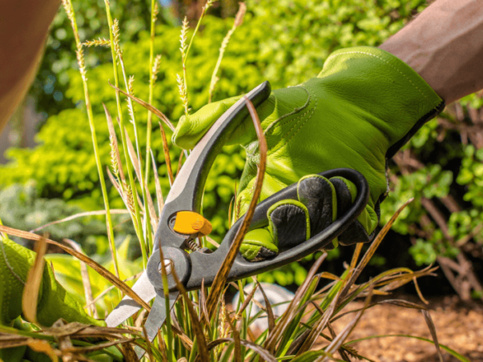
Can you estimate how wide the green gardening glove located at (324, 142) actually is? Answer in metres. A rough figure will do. 0.12 m
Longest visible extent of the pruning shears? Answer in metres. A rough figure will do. 0.20 m
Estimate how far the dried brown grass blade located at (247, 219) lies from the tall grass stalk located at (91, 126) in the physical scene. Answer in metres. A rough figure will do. 0.19 m
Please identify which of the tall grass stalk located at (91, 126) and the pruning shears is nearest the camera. the pruning shears
